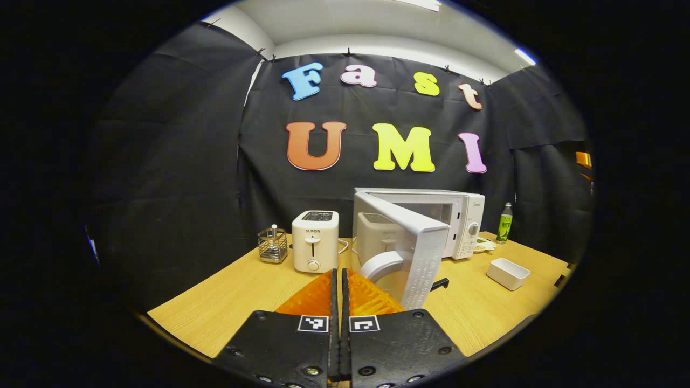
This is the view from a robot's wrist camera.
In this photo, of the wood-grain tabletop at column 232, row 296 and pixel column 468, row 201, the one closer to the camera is the wood-grain tabletop at column 232, row 296.
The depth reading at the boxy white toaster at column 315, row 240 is 373 millimetres.
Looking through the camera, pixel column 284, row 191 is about 792 millimetres away.
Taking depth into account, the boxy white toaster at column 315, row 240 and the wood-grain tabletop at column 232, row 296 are 243 millimetres apart.
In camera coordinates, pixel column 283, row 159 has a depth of 786 millimetres.
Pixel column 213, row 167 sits 597 millimetres from the camera.
